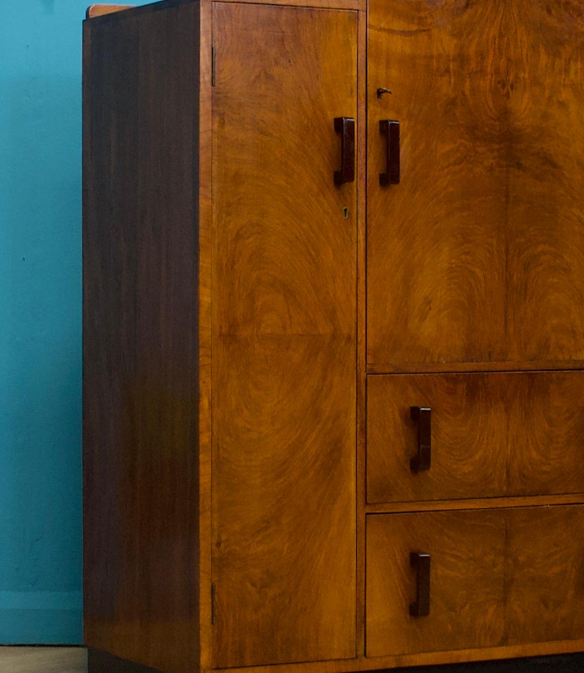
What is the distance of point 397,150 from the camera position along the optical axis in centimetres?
289

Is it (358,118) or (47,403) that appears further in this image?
(47,403)

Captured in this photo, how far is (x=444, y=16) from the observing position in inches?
115

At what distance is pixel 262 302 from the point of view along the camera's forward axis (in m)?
2.84

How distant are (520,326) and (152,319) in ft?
2.38

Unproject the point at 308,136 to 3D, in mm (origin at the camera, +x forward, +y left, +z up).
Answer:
(2853, -30, 373)

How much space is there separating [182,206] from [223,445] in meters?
0.45

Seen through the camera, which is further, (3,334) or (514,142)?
(3,334)

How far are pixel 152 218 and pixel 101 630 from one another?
0.86 m

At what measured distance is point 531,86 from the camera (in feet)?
9.88

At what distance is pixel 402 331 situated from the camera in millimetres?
2957

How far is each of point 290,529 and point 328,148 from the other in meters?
0.71

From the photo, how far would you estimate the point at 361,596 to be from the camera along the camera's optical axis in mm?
2945

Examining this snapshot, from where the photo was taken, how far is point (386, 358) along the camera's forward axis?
2946 mm

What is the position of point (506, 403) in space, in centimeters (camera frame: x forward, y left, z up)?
(303, -42, -13)

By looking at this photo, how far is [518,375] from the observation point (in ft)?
9.98

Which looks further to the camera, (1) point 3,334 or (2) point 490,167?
(1) point 3,334

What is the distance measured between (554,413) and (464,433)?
203 millimetres

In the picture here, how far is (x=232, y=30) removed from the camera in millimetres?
2779

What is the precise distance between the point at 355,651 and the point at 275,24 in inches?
46.7

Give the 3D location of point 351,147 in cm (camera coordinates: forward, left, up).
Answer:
(286, -11, 35)
